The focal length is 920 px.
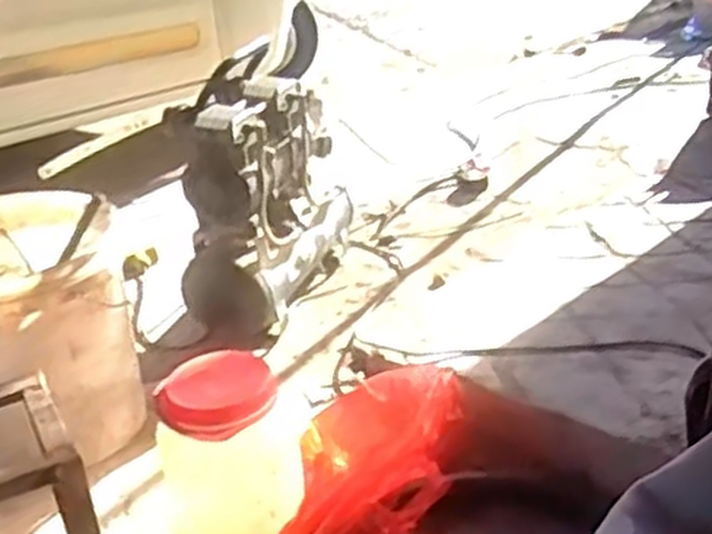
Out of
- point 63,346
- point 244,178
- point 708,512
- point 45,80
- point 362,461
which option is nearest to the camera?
point 708,512

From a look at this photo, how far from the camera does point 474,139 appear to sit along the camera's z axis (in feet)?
8.333

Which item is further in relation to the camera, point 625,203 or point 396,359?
point 625,203

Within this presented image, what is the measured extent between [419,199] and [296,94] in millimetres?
574

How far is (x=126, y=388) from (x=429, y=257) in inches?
27.45

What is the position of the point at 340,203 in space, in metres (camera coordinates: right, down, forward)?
(-0.027, -0.129, 1.913)

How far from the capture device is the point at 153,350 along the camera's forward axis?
178.7 cm

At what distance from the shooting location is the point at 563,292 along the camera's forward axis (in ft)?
5.670

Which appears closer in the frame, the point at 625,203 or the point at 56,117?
the point at 625,203

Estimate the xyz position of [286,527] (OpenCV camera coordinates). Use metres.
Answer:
(-0.086, 0.338, 1.226)

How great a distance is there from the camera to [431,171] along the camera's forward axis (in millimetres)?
2277

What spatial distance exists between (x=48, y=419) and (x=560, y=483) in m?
0.679

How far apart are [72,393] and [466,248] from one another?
34.05 inches

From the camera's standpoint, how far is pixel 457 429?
55.73 inches

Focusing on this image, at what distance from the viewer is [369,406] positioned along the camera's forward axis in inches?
52.31

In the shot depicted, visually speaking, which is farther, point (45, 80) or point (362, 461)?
point (45, 80)

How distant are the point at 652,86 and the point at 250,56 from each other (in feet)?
4.838

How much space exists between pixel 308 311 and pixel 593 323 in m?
0.566

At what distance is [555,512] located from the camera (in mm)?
1266

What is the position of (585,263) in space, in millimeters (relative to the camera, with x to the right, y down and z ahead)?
(461, -7, 1807)

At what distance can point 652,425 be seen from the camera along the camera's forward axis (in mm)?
1244

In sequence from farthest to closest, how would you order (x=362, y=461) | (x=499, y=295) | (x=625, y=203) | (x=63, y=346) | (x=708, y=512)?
(x=625, y=203) → (x=499, y=295) → (x=63, y=346) → (x=362, y=461) → (x=708, y=512)

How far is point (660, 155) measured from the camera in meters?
2.307
